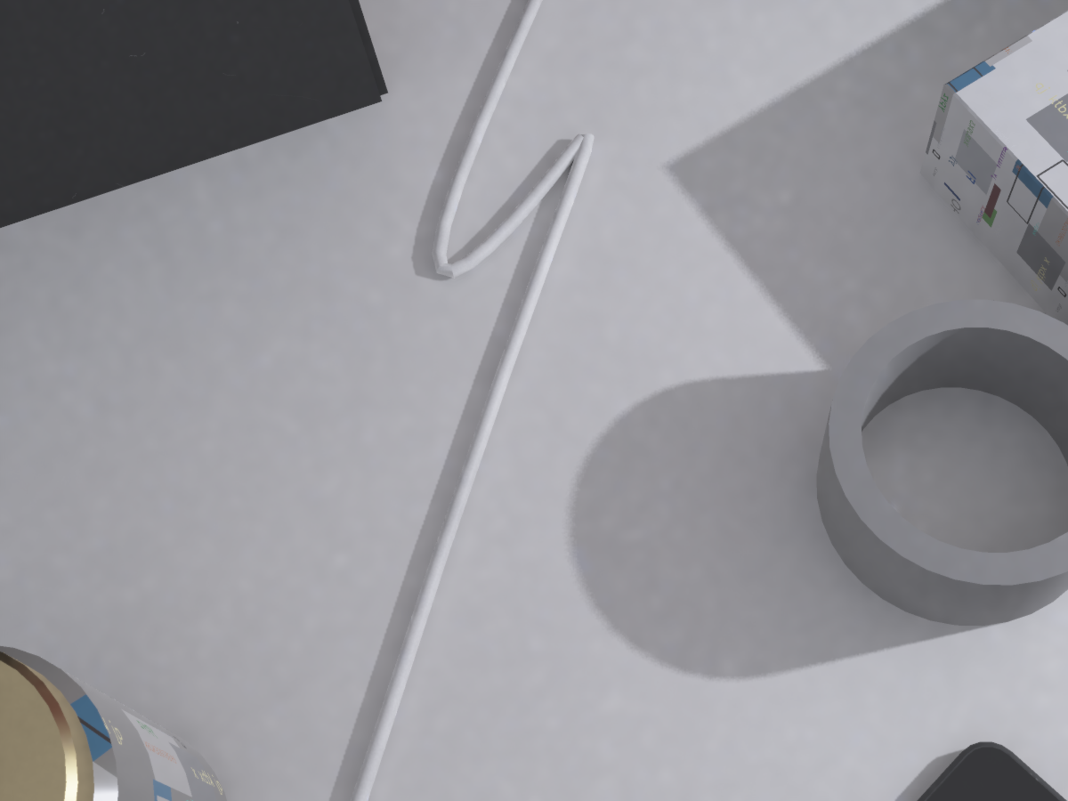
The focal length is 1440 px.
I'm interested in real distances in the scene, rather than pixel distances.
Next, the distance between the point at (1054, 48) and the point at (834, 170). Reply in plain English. Roughly 0.091 meters in a straight line.
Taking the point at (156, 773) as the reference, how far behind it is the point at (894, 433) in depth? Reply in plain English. My estimate is 0.100 meters.
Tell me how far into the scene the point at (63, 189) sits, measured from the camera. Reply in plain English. Close to 0.567 meters.
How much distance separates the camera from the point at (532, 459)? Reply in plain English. About 0.514 meters from the camera.
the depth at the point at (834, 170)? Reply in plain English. About 0.549 meters.
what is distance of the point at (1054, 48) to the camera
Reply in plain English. 0.494 meters.
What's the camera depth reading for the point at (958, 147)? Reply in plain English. It's about 0.507 meters away.
